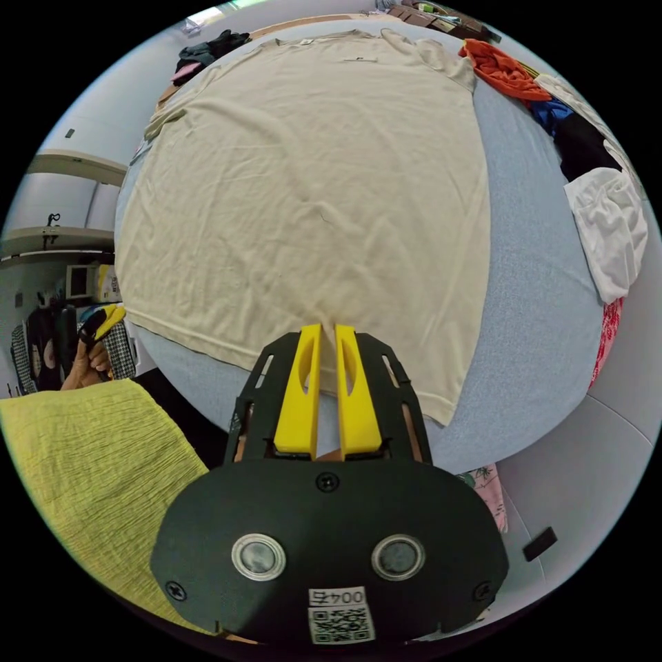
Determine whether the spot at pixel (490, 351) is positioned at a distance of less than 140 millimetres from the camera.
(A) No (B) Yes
A
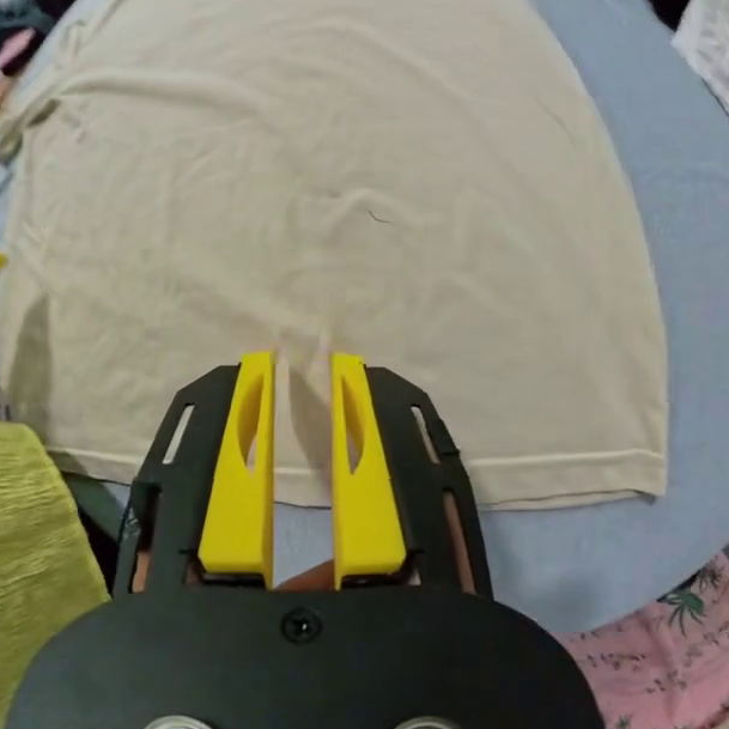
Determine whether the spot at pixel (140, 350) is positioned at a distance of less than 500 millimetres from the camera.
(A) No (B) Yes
B
